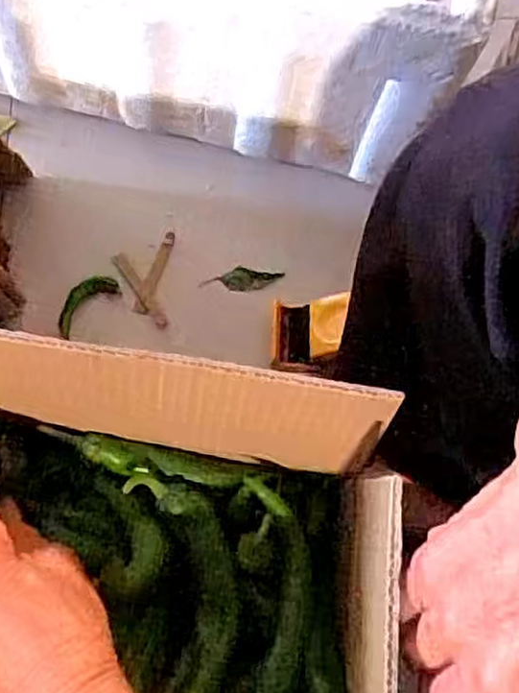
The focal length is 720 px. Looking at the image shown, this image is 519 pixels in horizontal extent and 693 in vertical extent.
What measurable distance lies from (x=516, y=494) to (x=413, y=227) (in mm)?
173

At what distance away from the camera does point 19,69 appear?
2.194 ft

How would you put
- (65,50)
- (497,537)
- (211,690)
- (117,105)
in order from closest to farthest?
(497,537) → (211,690) → (65,50) → (117,105)

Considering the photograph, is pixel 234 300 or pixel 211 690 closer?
pixel 211 690

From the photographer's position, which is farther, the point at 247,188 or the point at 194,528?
the point at 247,188

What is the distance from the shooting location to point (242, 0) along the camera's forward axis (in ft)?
1.787

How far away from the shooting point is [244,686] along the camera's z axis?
1.168ft

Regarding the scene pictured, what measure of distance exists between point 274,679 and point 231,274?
42.9 centimetres

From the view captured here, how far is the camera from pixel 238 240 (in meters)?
0.727

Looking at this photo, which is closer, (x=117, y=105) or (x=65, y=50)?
(x=65, y=50)

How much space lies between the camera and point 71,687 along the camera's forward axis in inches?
11.03

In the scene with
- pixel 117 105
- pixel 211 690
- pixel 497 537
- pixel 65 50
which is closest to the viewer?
pixel 497 537

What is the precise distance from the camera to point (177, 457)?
0.389m

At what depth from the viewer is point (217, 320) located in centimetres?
70.9

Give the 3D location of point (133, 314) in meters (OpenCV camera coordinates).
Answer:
(-0.123, -0.032, 0.690)

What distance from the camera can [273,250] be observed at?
0.724 metres

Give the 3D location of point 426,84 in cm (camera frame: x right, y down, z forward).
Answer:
(13.3, -21.1, 57.8)

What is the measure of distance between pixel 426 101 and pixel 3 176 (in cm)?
38.2

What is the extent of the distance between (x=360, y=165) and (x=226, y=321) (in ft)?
0.663

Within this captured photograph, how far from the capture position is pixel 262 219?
729mm

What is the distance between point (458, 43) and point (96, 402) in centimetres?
38.7

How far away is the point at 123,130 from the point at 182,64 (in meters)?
0.134

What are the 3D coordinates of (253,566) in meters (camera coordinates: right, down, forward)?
(-0.004, 0.111, 0.377)
